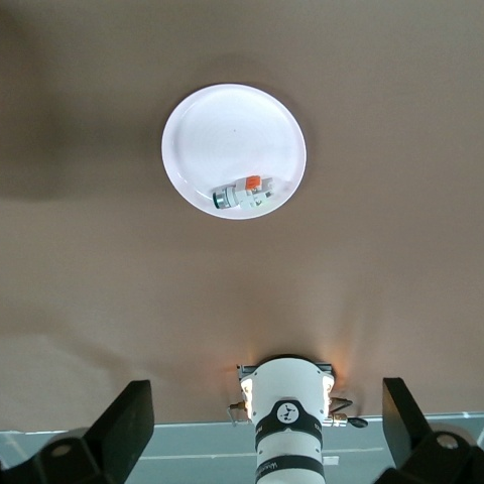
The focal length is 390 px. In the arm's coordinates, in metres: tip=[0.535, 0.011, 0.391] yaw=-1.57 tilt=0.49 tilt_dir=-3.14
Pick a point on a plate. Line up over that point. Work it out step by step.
Plate: pixel (229, 133)
Going straight down, the gripper lands at: (280, 112)
Error right in the picture: about -0.066 m
Error up in the picture: about -0.027 m
Picture right, in the arm's axes = (cos(yaw), sin(yaw)) = (cos(-1.57), sin(-1.57)) = (0.001, -1.000)
Picture up, in the arm's axes = (-sin(yaw), cos(yaw)) = (1.000, 0.001)
Move = error right * picture right + error up * picture up = -0.066 * (0.001, -1.000) + (-0.027) * (1.000, 0.001) = (-0.027, 0.066) m
New position = tip + move = (0.535, 0.011) + (-0.027, 0.066) = (0.508, 0.077) m
Length of the move = sqrt((-0.027)^2 + 0.066^2) = 0.071 m
Already lined up (within 0.02 m)? 0.071 >= 0.02, so no
